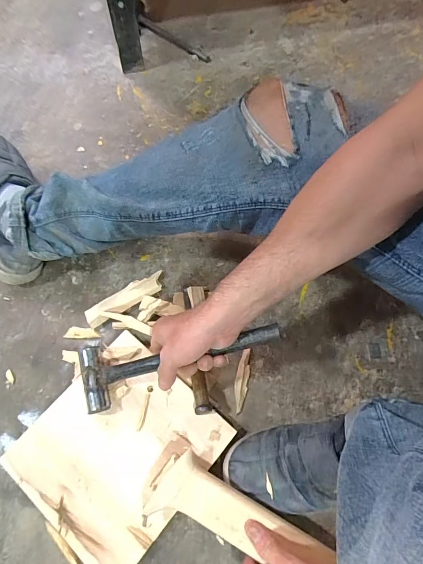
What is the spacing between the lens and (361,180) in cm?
30.8

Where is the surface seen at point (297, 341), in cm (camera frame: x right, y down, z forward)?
(13.9, 9.7, 56.6)

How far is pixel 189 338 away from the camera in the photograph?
0.39 m

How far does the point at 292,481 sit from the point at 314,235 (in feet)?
1.05

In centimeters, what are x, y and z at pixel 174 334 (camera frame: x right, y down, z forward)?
(-4.2, 6.0, 40.3)

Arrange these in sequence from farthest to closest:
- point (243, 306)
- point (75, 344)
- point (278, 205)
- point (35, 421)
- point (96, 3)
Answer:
point (96, 3) → point (75, 344) → point (35, 421) → point (278, 205) → point (243, 306)

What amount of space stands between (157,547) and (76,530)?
0.11m

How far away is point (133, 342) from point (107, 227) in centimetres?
17.9

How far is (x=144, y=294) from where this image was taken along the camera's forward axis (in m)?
0.58

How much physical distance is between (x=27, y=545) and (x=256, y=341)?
403 millimetres

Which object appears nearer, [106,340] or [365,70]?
[106,340]

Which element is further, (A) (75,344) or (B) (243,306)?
(A) (75,344)

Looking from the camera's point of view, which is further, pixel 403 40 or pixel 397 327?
pixel 403 40

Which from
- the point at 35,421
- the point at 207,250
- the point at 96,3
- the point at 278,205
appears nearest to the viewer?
the point at 278,205

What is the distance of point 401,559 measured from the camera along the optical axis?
162mm

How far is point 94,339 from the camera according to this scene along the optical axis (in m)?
0.57

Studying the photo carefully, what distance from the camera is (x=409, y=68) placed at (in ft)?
2.73

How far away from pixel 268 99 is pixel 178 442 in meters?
0.46

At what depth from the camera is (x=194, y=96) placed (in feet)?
2.74

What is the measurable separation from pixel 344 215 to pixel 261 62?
74.6 centimetres

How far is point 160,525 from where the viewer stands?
1.473 ft

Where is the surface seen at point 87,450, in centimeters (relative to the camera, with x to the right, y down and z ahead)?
(-17.1, 23.2, 48.3)

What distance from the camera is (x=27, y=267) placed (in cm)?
57.1
